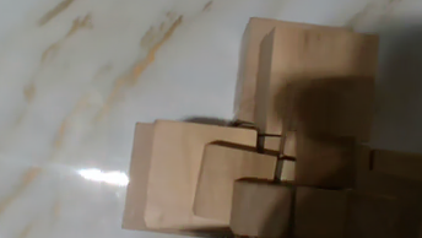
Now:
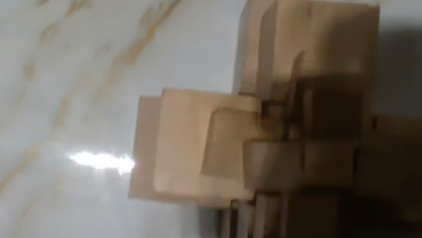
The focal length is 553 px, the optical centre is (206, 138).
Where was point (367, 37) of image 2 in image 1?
[366, 69]
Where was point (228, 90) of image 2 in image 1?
[229, 113]
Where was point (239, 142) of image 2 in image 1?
[231, 181]
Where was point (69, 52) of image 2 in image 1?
[69, 73]
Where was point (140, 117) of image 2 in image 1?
[136, 144]
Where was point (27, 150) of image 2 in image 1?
[26, 171]
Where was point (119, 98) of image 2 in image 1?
[119, 120]
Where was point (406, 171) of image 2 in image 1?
[402, 214]
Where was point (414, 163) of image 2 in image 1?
[410, 206]
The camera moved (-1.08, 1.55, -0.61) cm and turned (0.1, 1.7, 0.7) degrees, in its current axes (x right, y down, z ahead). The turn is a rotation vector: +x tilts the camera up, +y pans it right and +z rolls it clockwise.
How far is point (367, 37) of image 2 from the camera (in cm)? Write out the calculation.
Same point in image 1: (366, 69)
Lens distortion: small
Without the rotation = (366, 69) rotated by (-0.1, -1.7, -0.7) degrees = (347, 69)
Disparity in y = 69 - 37 = 32 px
Pixels from centre = 69 - 138 = -69 px
Depth = (focal length * move down - pixels from centre * move ahead) / disparity = (553 * 1.55 - (-69) * (-0.61)) / 32 = (857.15 - 42.09) / 32 = 815.06 / 32 = 25.5 cm
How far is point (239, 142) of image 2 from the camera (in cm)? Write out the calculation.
Same point in image 1: (231, 181)
Lens distortion: small
Without the rotation = (231, 181) rotated by (-0.1, -1.7, -0.7) degrees = (215, 182)
Disparity in y = 182 - 142 = 40 px
Pixels from centre = 182 - 138 = 44 px
Depth = (focal length * move down - pixels from centre * move ahead) / disparity = (553 * 1.55 - 44 * (-0.61)) / 40 = (857.15 - (-26.84)) / 40 = 883.99 / 40 = 22.1 cm
